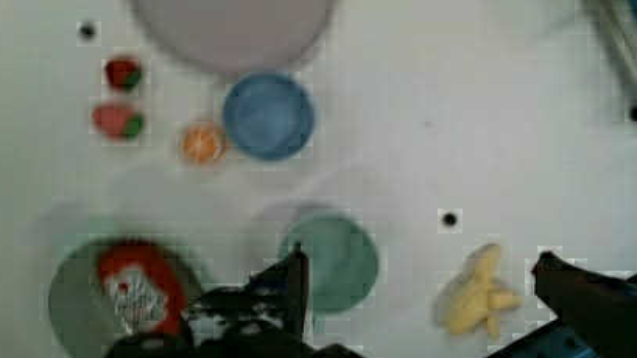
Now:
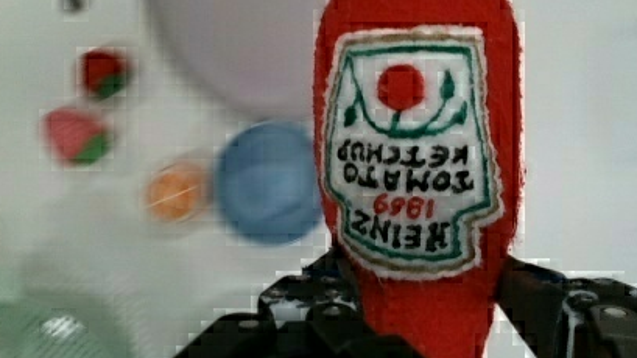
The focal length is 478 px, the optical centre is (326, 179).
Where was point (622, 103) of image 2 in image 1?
[547, 159]
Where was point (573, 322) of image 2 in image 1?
on the gripper
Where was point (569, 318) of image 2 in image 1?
on the gripper
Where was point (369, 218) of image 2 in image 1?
moved
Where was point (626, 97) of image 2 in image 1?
[549, 153]
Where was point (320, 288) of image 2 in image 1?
on the gripper
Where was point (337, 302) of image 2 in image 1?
on the gripper
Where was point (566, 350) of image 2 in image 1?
on the gripper
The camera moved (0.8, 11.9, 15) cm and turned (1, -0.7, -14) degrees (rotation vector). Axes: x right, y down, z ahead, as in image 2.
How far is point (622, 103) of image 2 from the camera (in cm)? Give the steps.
Match in image 1: (547, 159)
Lens distortion: small
Without the rotation = (547, 159) rotated by (-1, 0.7, 14) degrees = (551, 222)
Shift in y = 222 - 103 = 119 px
Pixels from centre = 222 - 179 = 43 px
Depth = (focal length · move down - pixels from centre · move ahead) / shift = (478 · 11.9 - 43 · 15) / 119 = (5688.2 - 645) / 119 = 5043.2 / 119 = 42.4 cm
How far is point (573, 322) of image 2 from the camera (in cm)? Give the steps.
Match in image 1: it moves with the camera, so can't triangulate
Estimated depth ≈ 11.6 cm
